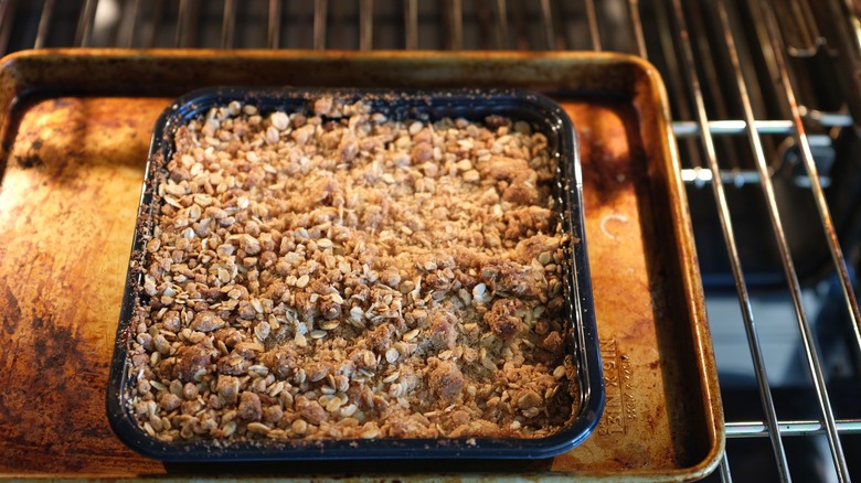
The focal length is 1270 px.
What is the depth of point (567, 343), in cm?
61.3
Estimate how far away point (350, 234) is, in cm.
64.7
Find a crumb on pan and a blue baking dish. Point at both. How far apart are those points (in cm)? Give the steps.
Crumb on pan: at (351, 279), depth ≈ 62.5 cm
Blue baking dish: at (381, 449), depth ≈ 56.8 cm
Offset across the image ≈ 7.6 cm
Depth offset = 62.5 − 56.8 = 5.7 cm
Distance = √(offset across the image² + depth offset²) = √(7.6² + 5.7²) = 9.5 cm
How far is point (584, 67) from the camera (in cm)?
72.0
